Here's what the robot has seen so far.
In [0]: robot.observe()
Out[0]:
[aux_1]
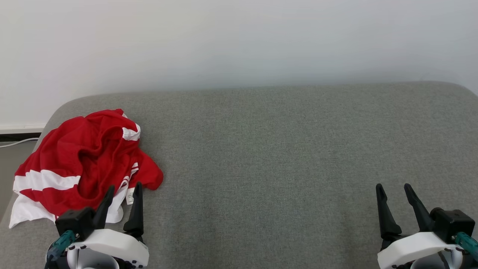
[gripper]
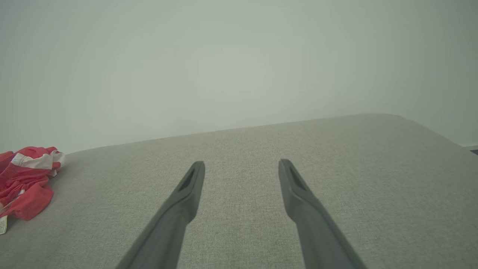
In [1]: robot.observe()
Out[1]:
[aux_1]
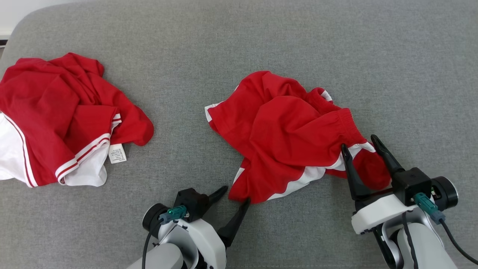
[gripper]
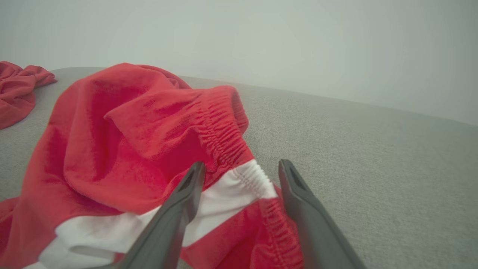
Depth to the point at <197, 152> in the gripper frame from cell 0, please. That's 16.0 inches.
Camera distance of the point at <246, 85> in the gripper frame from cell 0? It's about 25.1 inches away.
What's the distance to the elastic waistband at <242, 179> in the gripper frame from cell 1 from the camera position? Estimated at 3.4 inches.
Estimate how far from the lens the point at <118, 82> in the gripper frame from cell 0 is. Roughly 25.9 inches from the viewpoint.
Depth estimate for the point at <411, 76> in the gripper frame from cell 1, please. Its depth is about 17.5 inches.
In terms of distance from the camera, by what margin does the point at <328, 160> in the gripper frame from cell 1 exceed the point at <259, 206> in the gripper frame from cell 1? Depth difference is 4.1 inches.
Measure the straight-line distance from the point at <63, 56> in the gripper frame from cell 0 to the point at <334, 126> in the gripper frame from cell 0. It's about 35.6 inches.
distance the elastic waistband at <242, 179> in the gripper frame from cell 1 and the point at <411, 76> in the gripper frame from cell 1 ~23.3 inches
